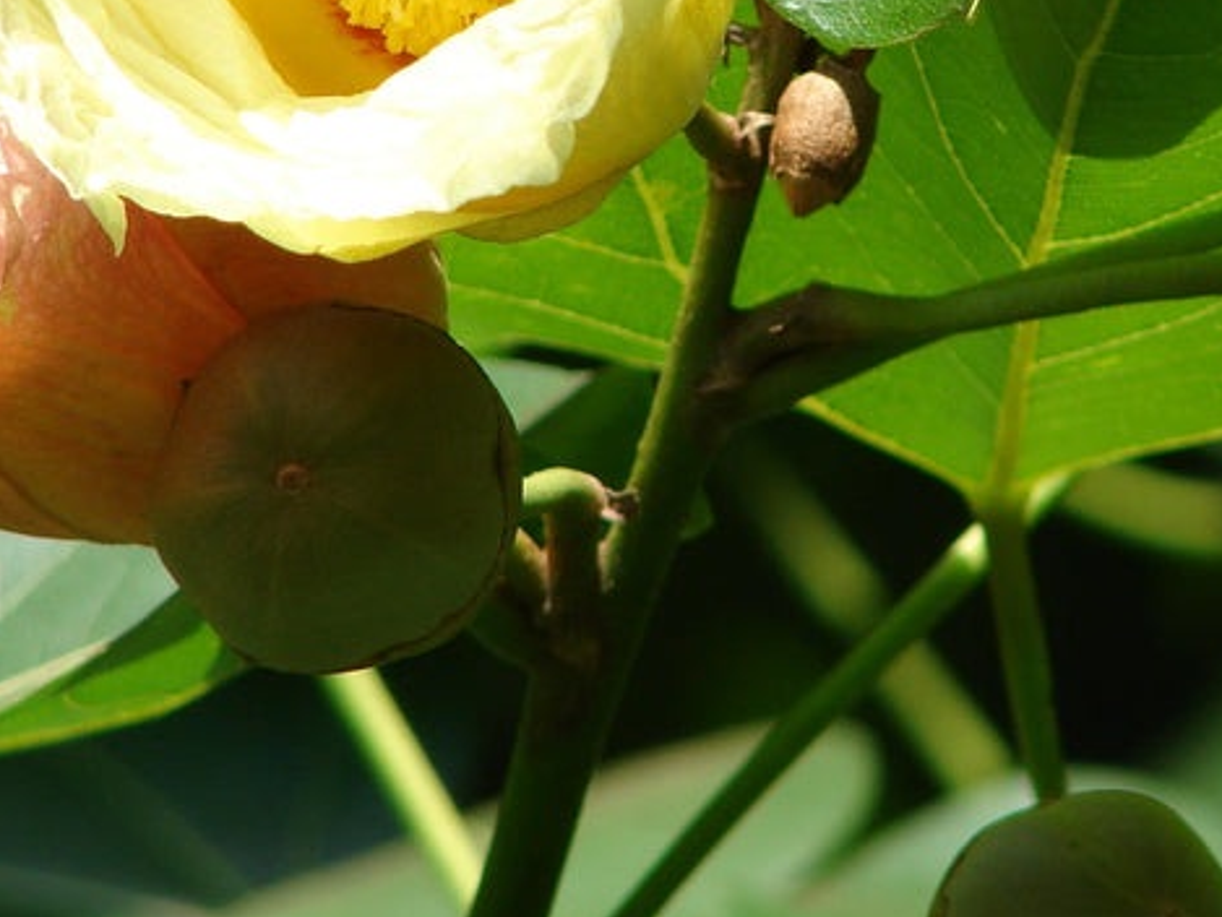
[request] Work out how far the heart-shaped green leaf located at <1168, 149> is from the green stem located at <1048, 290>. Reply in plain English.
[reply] ~39mm
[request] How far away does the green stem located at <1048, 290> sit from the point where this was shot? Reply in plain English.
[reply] 373mm or so.
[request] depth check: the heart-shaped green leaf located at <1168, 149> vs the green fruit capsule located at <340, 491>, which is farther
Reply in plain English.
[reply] The heart-shaped green leaf, by depth.
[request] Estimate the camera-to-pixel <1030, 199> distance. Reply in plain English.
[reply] 415mm, roughly.
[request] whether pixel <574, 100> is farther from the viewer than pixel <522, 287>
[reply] No.
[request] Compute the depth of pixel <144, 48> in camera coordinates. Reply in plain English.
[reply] It's 345mm away.
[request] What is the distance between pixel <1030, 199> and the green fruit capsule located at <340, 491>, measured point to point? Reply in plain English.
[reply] About 88mm.
